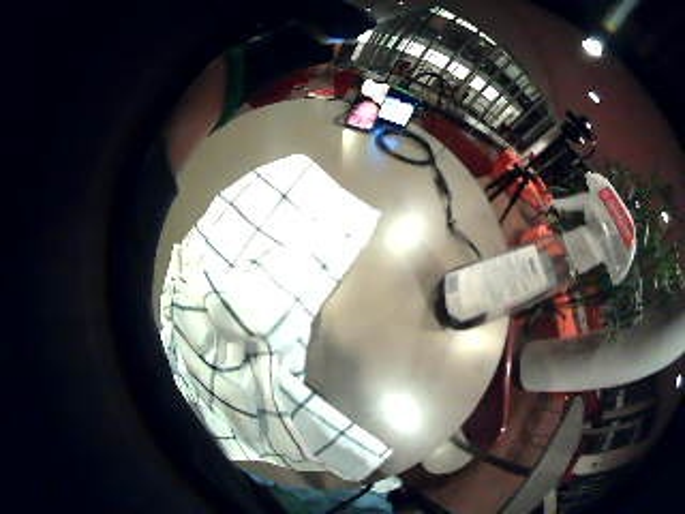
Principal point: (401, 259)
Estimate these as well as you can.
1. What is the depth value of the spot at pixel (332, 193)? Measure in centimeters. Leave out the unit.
22.6
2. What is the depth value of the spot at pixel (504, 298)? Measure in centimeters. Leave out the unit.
17.4
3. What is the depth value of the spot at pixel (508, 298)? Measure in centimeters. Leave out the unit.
17.1
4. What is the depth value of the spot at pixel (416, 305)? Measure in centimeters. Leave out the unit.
22.7
